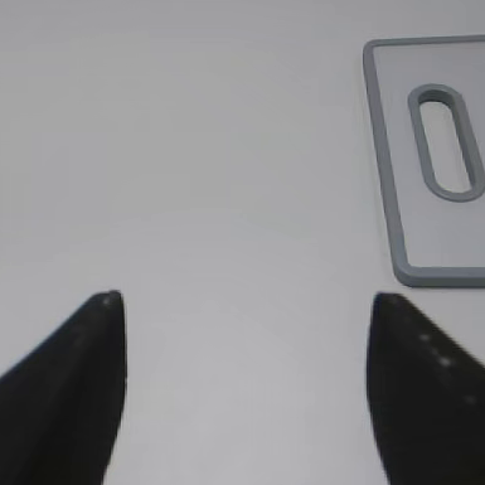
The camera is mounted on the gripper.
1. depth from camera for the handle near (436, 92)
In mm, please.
Depth: 467 millimetres.
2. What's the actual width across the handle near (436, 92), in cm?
It's about 4.1 centimetres across.
